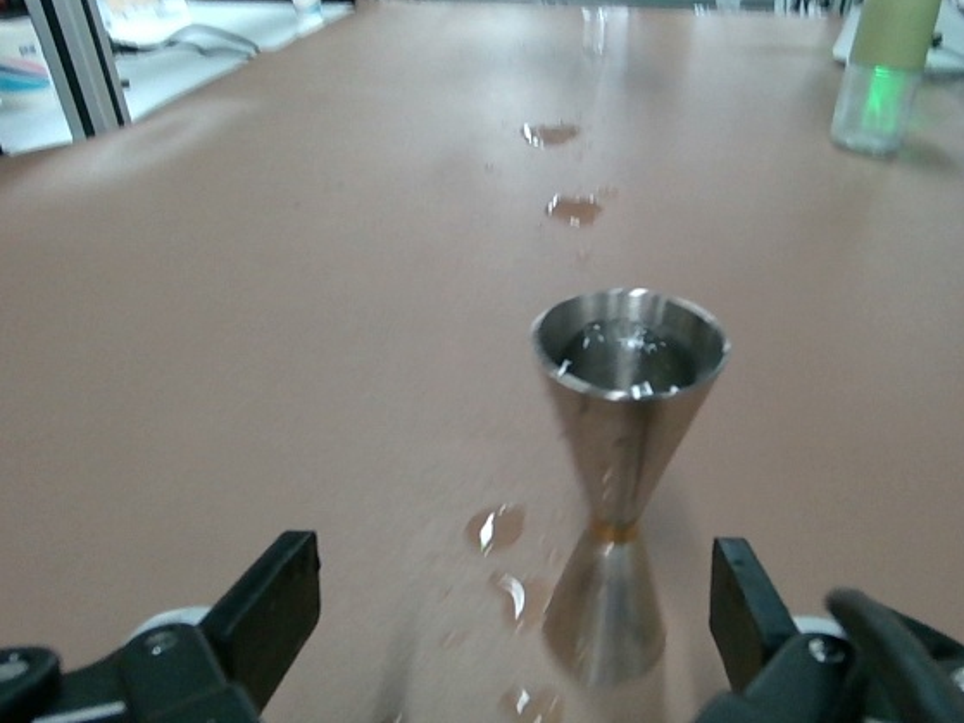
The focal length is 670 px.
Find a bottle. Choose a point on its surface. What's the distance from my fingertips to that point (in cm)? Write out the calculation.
Where the fingertips would meet: at (515, 569), depth ~ 16.4 cm
Bottle: at (883, 76), depth ~ 65.4 cm
Ahead = object depth - fingertip depth = 65.4 - 16.4 = 49.0 cm
Right of the fingertips ~ 33.2 cm
Down from the fingertips ~ -29.8 cm
Straight-line distance = sqrt(ahead**2 + right**2 + down**2) = sqrt(49.0**2 + 33.2**2 + (-29.8)**2) = 66.3 cm
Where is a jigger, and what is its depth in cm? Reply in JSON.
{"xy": [633, 359], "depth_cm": 17.8}
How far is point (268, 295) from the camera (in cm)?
41.1
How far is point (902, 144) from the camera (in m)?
0.729
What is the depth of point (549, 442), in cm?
30.7
